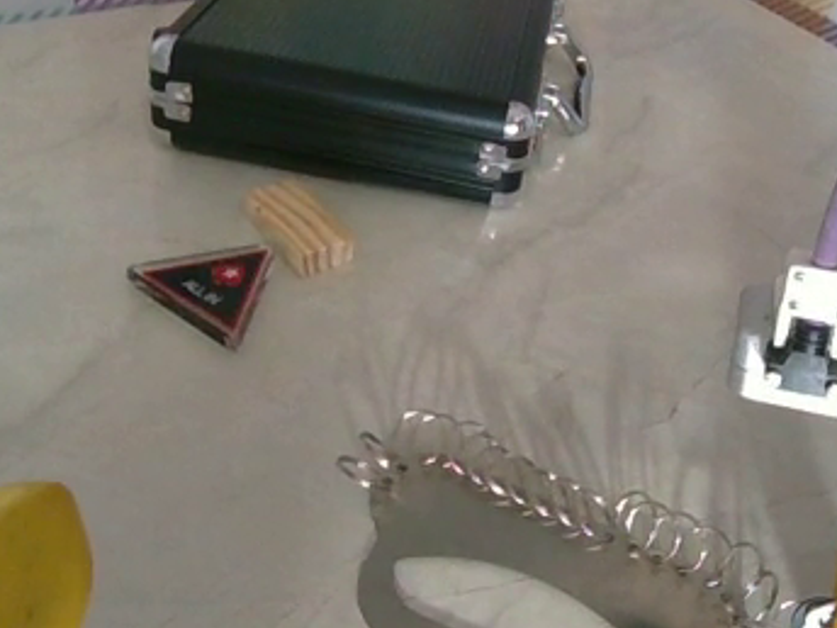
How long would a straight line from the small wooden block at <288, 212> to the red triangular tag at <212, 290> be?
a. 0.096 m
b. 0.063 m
b
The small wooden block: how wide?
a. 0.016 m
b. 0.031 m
b
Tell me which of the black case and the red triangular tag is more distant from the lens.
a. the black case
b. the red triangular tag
a
